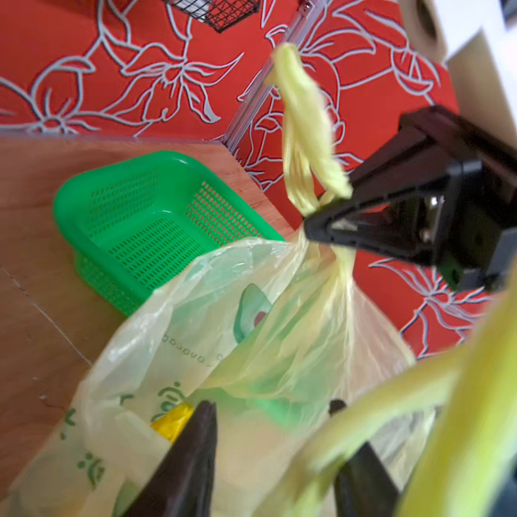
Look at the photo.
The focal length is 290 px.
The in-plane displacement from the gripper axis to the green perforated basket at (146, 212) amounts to 20.2 cm to the left and 7.0 cm down.
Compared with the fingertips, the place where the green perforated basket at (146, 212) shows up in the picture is higher.
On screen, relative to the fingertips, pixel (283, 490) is lower.
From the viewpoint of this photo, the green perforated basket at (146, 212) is 46.0 cm away.
